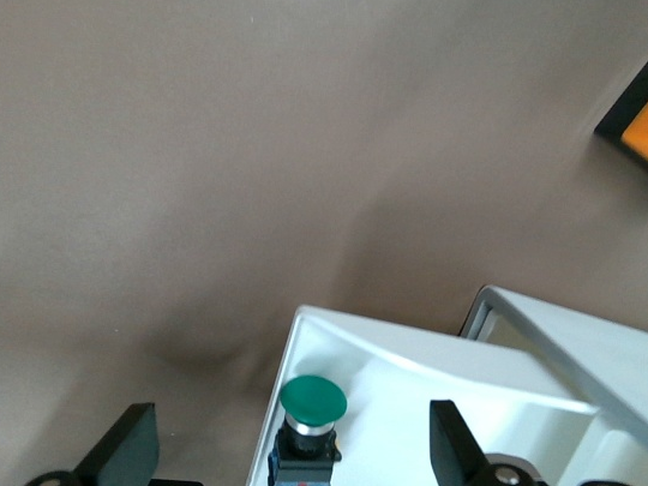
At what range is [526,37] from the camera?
0.31m

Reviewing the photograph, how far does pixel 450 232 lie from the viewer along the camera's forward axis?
1.173 feet

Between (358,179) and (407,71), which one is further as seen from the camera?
(358,179)

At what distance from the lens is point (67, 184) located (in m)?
0.33

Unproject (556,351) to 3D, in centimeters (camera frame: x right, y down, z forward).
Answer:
(13.6, 6.3, 27.1)

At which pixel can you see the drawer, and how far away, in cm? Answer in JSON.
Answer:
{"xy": [417, 395], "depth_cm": 28.2}

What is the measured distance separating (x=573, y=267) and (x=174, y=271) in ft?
1.04

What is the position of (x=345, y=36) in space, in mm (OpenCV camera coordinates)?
(14, -137, 307)

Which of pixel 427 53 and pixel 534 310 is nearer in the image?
pixel 427 53

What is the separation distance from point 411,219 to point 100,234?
0.23 m

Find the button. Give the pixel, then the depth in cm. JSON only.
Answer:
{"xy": [306, 436], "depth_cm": 24.7}

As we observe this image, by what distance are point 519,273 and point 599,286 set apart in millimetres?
72

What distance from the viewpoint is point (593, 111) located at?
333mm

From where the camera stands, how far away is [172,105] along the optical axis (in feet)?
1.03

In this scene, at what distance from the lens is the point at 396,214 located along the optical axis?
35.1 centimetres

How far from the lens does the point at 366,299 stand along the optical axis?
373 millimetres

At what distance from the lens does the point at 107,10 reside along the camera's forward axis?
0.29 metres

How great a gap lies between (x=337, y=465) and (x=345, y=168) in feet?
0.66

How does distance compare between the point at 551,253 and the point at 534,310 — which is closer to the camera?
the point at 534,310
